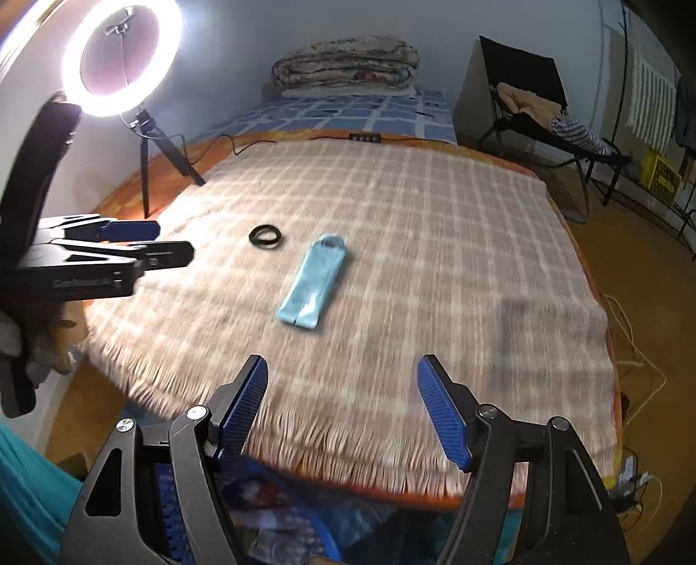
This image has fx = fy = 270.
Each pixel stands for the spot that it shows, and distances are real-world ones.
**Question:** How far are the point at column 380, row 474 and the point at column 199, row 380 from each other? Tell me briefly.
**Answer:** Roughly 0.164 metres in a straight line.

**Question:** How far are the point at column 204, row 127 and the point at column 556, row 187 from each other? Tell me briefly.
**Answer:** Roughly 1.777 metres in a straight line.

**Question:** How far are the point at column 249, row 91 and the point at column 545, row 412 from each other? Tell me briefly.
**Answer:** Roughly 1.594 metres in a straight line.

